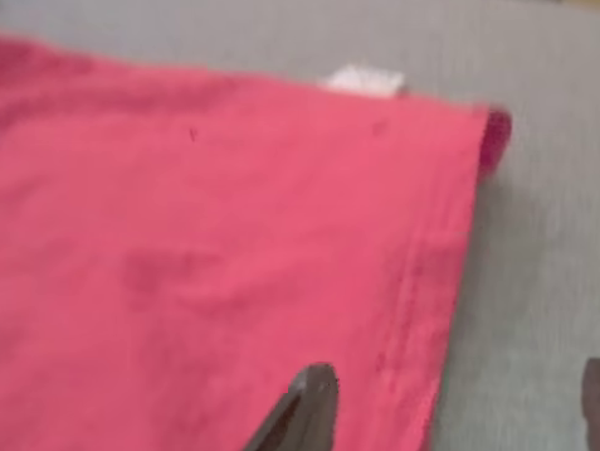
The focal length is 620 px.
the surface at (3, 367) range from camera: 7.7 inches
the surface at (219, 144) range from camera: 9.5 inches
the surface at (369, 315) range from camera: 7.0 inches
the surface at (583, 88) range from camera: 10.4 inches
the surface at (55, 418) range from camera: 7.2 inches
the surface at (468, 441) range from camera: 6.5 inches
